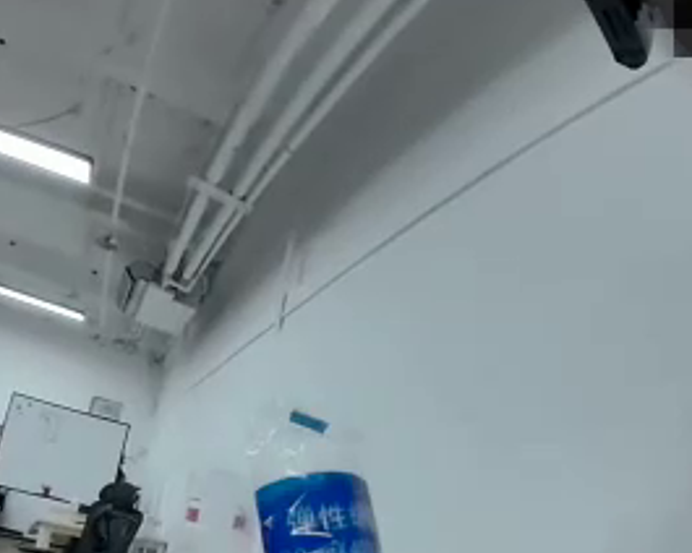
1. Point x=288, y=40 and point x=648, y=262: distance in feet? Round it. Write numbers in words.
five feet
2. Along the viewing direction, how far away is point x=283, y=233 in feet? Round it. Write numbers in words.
nine feet
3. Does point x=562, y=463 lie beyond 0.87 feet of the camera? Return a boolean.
true
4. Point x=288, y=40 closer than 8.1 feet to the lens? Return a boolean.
true
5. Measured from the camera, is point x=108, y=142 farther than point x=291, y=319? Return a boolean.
true
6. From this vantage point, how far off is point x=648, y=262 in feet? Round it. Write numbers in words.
two feet
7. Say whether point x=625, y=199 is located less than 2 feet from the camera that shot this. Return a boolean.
false
